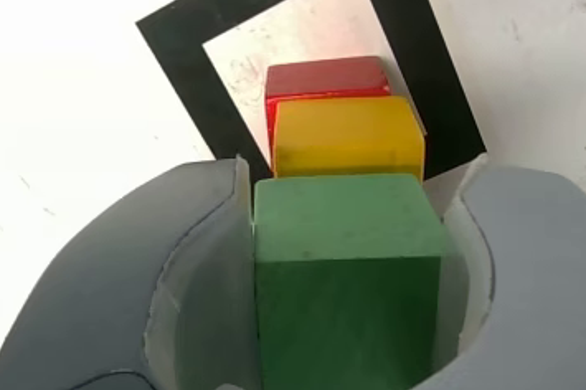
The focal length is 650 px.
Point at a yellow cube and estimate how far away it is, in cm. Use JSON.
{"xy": [383, 124], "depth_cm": 17.1}
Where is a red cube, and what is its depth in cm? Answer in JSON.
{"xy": [355, 76], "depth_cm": 21.6}
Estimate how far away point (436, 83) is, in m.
0.240
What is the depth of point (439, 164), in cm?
25.6
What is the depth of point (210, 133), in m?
0.255
